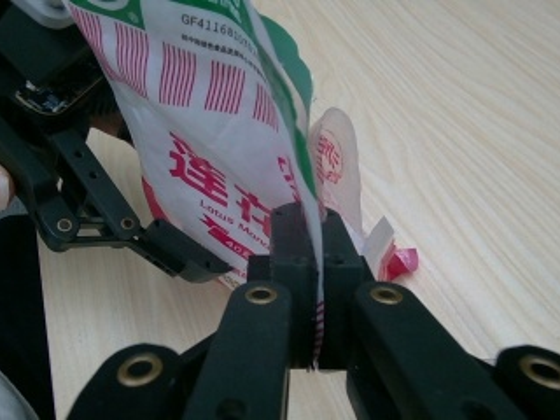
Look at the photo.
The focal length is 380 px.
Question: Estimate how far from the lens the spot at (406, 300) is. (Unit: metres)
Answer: 0.071 metres.

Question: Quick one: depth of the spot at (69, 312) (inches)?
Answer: 8.7 inches.

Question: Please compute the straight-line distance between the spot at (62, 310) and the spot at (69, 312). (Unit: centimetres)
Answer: 0.5 centimetres.

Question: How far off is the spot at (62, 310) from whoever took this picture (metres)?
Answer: 0.223 metres.

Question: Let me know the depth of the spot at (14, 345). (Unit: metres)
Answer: 0.265 metres.

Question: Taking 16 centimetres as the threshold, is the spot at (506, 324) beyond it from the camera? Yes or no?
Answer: Yes.

